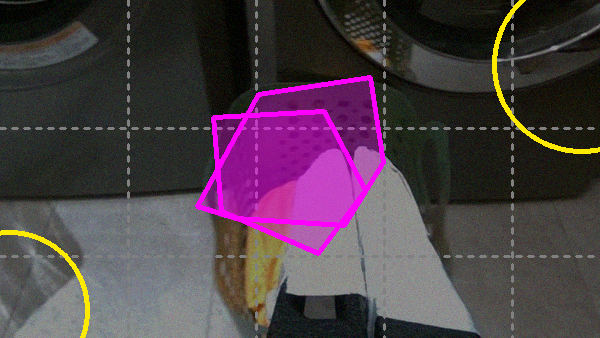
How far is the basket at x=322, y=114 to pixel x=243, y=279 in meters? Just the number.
0.271
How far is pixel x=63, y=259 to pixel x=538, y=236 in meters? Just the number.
0.848
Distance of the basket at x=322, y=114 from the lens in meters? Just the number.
0.755
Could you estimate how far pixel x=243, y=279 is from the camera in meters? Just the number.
0.688
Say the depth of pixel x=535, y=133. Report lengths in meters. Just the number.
0.791
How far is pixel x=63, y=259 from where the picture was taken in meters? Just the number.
0.859
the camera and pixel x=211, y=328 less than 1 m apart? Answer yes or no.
Yes
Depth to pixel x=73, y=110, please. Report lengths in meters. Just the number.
0.776
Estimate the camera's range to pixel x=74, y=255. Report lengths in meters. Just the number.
0.864
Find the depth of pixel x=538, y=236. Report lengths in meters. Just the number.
0.889
